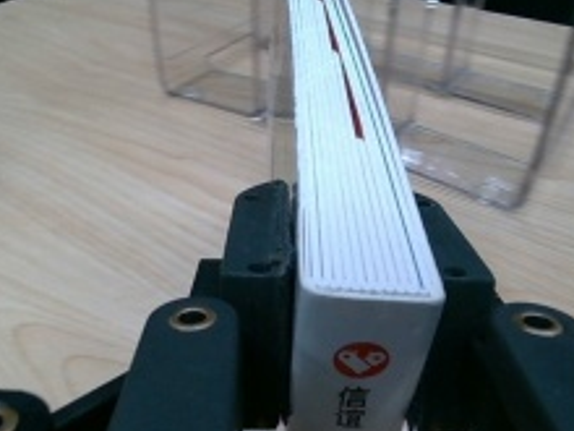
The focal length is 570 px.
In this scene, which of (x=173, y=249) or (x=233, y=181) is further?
(x=233, y=181)

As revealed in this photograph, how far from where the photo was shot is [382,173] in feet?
0.277

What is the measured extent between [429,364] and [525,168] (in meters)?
0.254

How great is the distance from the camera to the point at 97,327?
0.225 metres

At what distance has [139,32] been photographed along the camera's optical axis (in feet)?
1.564

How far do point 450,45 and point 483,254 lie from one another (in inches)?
6.27

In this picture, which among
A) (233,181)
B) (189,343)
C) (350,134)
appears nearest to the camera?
(189,343)

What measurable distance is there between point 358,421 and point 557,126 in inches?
8.92

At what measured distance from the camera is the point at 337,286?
0.065 metres

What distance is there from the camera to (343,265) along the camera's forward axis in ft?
0.225

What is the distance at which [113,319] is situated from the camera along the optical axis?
0.749 feet

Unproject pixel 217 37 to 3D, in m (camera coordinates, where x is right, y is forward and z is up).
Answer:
(-0.048, 0.398, 0.125)

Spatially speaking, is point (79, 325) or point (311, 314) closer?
point (311, 314)

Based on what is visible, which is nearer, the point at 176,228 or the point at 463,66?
the point at 176,228

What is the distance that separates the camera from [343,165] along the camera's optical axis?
0.280ft

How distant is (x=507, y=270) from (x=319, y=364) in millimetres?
198

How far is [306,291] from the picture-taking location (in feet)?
0.214

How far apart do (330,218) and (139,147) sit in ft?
0.905

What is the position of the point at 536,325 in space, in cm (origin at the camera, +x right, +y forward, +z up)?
(3.2, 7.3, -1.4)

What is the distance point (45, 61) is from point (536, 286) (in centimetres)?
38.0

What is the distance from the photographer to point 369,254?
2.76 inches

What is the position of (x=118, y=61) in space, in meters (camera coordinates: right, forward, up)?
(-0.127, 0.429, 0.117)

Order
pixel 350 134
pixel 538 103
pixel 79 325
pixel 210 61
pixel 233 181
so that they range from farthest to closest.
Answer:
pixel 210 61 → pixel 538 103 → pixel 233 181 → pixel 79 325 → pixel 350 134
